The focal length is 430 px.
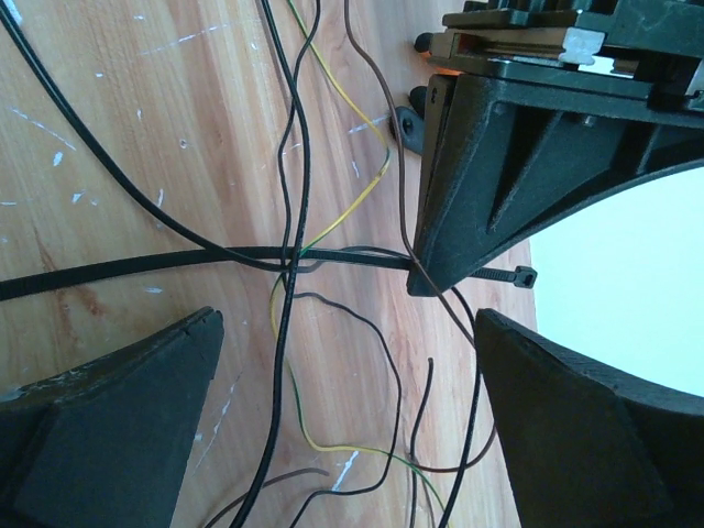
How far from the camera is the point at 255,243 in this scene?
0.565 feet

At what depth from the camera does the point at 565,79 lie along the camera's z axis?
4.41 inches

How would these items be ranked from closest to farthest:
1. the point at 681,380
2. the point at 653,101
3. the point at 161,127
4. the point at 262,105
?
the point at 653,101 < the point at 161,127 < the point at 262,105 < the point at 681,380

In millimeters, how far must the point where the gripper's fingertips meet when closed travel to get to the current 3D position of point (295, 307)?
45

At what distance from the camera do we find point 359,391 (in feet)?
0.748

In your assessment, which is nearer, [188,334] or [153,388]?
[153,388]

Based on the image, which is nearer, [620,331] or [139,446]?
[139,446]

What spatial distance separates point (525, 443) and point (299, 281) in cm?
11.4

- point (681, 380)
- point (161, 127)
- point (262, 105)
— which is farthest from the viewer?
point (681, 380)

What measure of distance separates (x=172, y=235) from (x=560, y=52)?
0.403 ft

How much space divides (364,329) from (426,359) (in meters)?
0.080

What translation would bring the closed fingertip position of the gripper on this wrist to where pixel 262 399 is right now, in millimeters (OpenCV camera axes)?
(-29, 37, 24)

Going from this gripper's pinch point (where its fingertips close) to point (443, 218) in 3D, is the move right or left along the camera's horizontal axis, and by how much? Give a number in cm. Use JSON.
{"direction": "right", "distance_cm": 3.8}

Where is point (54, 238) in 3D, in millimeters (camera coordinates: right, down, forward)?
(-80, -6, 114)

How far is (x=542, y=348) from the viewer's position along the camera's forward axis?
10.4 centimetres

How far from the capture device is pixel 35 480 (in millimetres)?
64

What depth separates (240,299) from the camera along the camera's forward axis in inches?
6.51

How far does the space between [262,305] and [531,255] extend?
1.533ft

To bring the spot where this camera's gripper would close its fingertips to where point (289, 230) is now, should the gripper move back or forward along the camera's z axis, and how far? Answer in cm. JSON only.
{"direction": "forward", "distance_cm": 3.9}

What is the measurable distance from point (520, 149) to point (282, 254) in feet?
0.330

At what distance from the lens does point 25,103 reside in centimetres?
11.0

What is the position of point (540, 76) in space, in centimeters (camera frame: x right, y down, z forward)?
(5.0, -4.8, 11.1)

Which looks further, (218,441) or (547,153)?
(218,441)

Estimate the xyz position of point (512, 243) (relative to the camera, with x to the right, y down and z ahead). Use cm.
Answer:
(5.9, -0.6, 15.3)

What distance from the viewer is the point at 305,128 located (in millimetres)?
197

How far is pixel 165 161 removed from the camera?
14.1 centimetres

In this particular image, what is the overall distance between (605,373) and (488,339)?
0.159 feet
